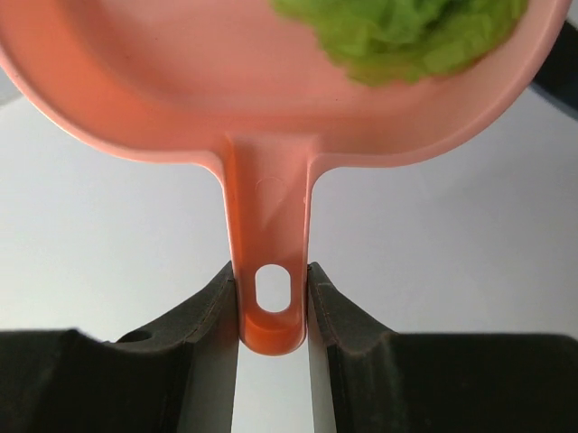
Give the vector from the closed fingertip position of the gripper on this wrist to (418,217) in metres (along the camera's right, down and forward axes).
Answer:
(0.101, -0.021, 0.112)

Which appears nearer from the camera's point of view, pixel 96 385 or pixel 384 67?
pixel 96 385

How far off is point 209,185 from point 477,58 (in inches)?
9.03

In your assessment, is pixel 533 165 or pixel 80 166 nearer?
pixel 533 165

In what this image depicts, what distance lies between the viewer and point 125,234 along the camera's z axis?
303mm

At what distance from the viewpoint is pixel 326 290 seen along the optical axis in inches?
4.04

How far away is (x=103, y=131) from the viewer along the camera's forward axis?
99mm

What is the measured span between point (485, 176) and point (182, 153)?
9.26 inches

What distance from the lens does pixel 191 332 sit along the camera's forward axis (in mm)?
73

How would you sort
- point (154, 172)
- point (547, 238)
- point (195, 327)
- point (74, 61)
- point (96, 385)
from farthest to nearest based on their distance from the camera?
point (154, 172)
point (547, 238)
point (74, 61)
point (195, 327)
point (96, 385)

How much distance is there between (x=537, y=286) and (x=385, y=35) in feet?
0.748

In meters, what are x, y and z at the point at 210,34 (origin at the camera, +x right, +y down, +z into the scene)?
(-0.025, -0.058, 0.110)

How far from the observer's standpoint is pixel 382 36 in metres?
0.109

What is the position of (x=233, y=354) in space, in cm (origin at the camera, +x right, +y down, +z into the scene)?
(-1.7, 3.9, 10.4)

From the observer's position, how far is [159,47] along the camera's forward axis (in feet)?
0.365

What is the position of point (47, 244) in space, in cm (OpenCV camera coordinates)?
(-22.1, 2.2, 31.7)

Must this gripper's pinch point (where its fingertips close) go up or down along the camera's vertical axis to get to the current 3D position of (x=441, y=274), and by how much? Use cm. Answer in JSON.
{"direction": "down", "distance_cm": 2.1}

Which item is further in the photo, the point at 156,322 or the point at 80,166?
the point at 80,166

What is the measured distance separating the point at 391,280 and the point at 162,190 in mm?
199

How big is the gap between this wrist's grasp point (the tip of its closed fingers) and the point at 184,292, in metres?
0.175

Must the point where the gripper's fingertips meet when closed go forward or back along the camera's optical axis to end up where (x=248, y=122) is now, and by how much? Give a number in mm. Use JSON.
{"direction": "back", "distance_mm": 37}

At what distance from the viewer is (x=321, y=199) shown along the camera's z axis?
27.2 centimetres

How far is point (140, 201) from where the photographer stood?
0.985 ft

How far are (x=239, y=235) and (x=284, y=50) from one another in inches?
2.44

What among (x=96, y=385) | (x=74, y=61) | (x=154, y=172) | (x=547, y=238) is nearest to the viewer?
(x=96, y=385)

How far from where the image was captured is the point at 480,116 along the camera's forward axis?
0.302ft

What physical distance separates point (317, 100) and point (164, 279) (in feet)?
0.764
